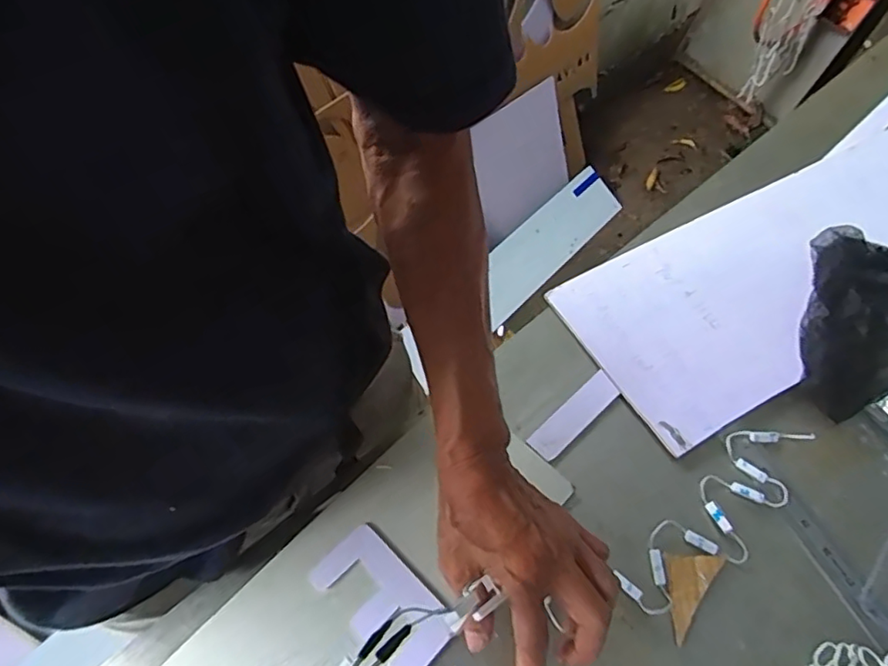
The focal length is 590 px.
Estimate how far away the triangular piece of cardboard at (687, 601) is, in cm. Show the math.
Edge pixels: (685, 555), (682, 646)
Actual size ≈ 7.1 cm
Apparent size = √((685 - 682)² + (646 - 555)²) = 91 px
Distance = focal length × actual size / apparent size = 590 × 7.1 / 91 = 46.0 cm
